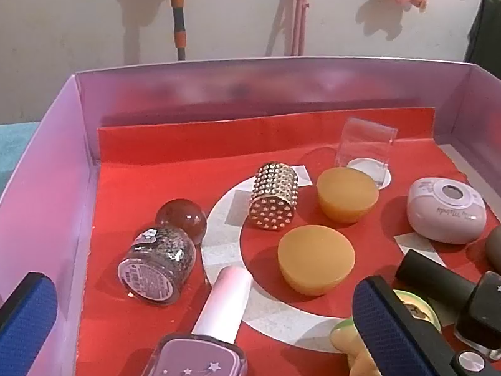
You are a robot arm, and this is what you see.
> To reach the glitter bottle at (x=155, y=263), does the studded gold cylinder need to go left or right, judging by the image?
left
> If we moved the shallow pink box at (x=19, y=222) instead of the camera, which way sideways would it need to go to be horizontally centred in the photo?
right
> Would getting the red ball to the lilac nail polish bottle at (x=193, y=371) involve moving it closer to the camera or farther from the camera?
closer
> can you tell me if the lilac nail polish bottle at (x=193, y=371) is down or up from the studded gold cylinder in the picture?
down
